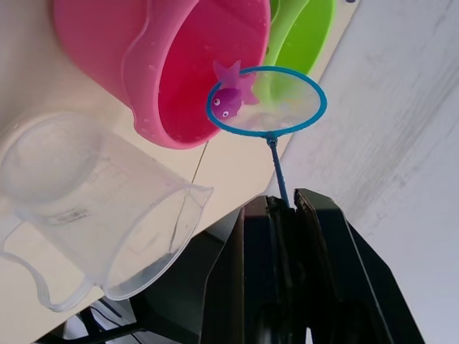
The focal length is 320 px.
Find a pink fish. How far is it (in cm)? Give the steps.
Pixel: (235, 92)
Endpoints: (233, 65), (235, 115)
Size in the image = √((235 − 233)² + (115 − 65)²) = 50 px
Real size ≈ 3.0 cm
Distance from the camera = focal length × real size ÷ size in the image = 320 × 3.0 ÷ 50 = 19.2 cm
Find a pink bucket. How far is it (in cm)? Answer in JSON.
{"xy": [150, 52], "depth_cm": 14.4}
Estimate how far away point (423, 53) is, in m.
0.628
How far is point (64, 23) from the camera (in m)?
0.172
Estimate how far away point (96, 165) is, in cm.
22.2
